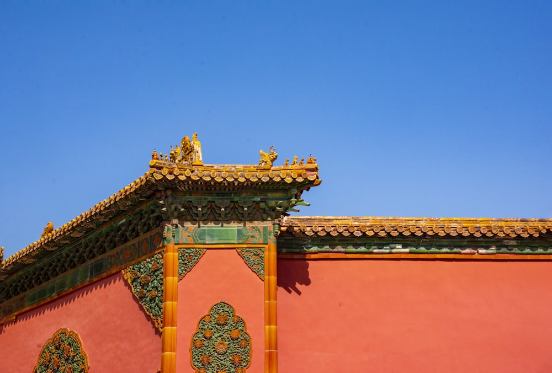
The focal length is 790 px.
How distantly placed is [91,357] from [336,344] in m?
4.20

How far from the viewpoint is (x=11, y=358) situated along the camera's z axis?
1664 cm

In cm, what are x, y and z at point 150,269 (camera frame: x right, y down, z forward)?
(-192, 127, 1213)

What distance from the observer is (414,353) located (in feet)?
41.6

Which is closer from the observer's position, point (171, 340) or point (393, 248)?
point (171, 340)

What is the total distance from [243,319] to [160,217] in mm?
2065

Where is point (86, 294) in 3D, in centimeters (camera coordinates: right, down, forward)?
(-336, 192, 1409)

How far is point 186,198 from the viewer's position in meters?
11.9

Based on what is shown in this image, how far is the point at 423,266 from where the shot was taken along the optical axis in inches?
523

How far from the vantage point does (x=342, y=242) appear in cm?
1320

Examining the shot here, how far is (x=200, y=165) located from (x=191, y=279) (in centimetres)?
169

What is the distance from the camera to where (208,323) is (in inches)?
451

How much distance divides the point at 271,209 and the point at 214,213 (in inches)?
34.4

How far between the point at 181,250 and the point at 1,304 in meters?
7.83

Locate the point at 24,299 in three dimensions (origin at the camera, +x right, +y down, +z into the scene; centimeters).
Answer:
(-530, 238, 1670)

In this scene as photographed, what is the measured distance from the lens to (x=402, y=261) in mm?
13273

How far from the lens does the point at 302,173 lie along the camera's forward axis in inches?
463

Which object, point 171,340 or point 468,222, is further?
point 468,222

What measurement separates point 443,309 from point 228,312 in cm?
375

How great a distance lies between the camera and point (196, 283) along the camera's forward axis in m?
11.7
